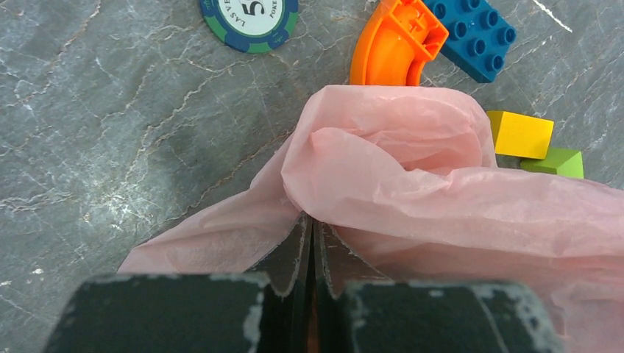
Scanning the image like a line of Arabic text, which would you come to first, the poker chip at column 250, row 18 or the blue brick at column 472, row 32? The blue brick.
If a scanner swept across the photo starting from its right edge, which would it reach first, the blue brick at column 472, row 32 or the poker chip at column 250, row 18? The blue brick.
